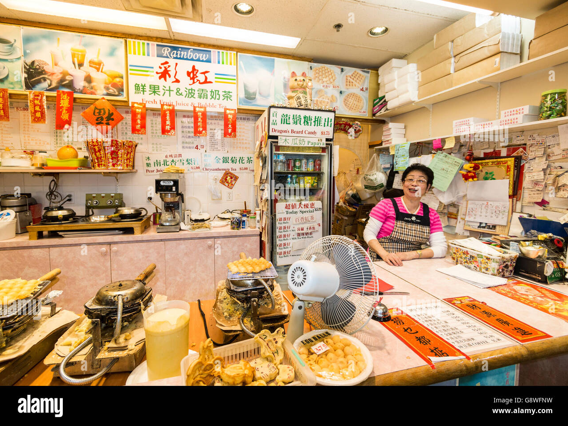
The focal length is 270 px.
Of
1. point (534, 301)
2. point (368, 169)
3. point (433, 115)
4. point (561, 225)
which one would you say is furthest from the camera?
point (368, 169)

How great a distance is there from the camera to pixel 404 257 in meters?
2.32

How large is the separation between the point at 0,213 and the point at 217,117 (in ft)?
8.81

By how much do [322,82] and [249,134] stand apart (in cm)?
137

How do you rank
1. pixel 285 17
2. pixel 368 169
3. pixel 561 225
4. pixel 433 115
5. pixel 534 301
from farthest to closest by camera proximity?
pixel 368 169, pixel 433 115, pixel 285 17, pixel 561 225, pixel 534 301

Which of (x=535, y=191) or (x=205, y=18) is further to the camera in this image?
(x=205, y=18)

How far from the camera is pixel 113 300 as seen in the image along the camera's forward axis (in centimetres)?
99

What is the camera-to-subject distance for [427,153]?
3.56 meters

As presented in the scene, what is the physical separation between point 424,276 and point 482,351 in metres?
0.89

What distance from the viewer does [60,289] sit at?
116 inches

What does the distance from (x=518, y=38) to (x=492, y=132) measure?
870 millimetres

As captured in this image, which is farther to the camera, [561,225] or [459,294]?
[561,225]

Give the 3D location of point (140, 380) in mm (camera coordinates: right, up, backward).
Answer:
(-507, -589, -943)

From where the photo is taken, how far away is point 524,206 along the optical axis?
2.52m

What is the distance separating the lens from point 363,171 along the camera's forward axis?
465 centimetres

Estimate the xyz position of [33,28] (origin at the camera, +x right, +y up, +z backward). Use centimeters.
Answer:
(-289, 213, -310)

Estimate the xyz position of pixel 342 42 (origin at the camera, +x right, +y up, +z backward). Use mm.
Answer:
(785, 2300, -3598)

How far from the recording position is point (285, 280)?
3.89 m

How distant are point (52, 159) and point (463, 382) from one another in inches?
165

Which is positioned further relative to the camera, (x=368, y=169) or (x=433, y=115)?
(x=368, y=169)

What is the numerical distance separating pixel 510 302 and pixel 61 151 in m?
4.41

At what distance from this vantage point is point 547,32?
2144 mm

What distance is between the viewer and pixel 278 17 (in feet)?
10.1
